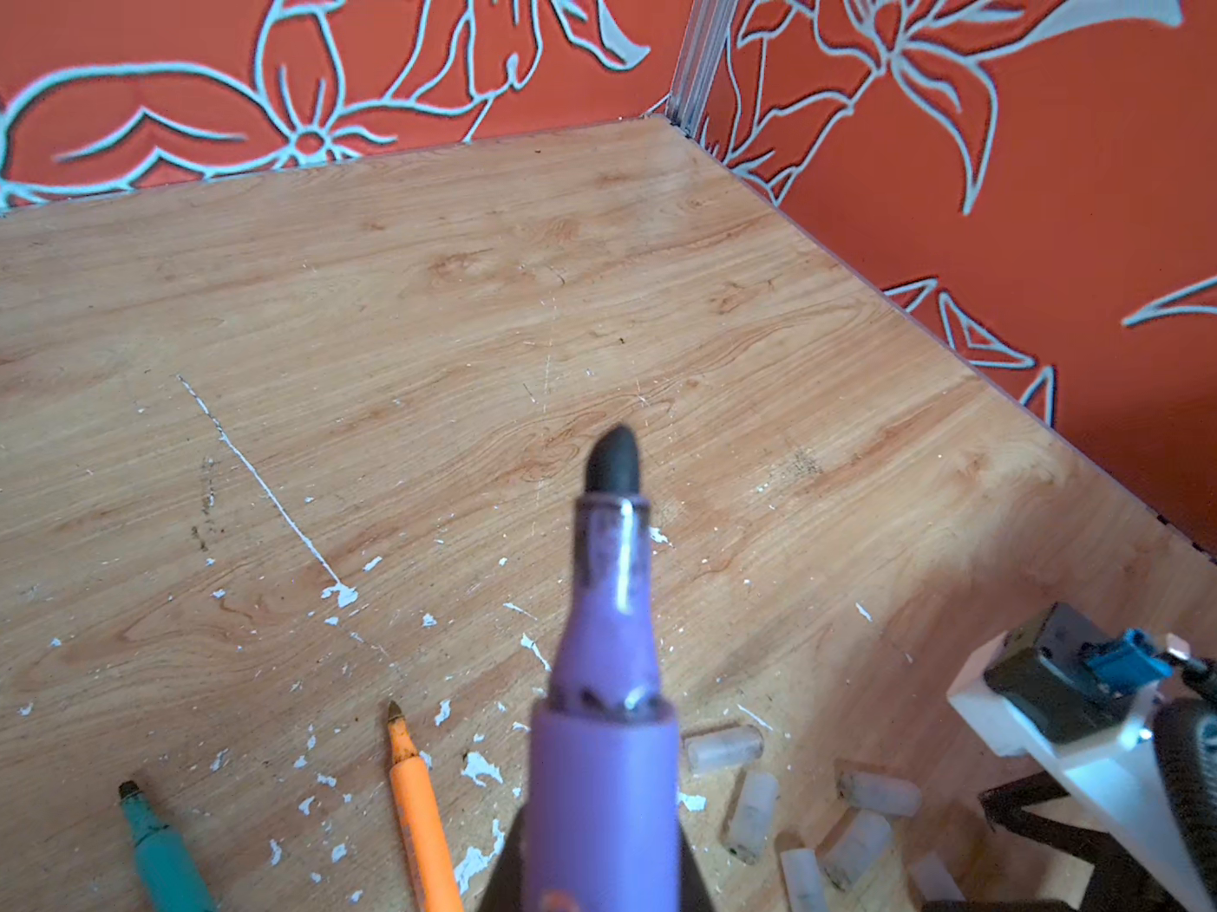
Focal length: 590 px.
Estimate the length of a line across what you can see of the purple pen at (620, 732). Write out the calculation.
Physical span ≈ 1.4 cm
Endpoints: (532, 732), (678, 733)
Span in the image = √((678 − 532)² + (733 − 732)²) = 146 px
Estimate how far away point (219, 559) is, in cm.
29.5
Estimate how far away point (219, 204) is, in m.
0.446
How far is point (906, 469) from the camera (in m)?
0.435
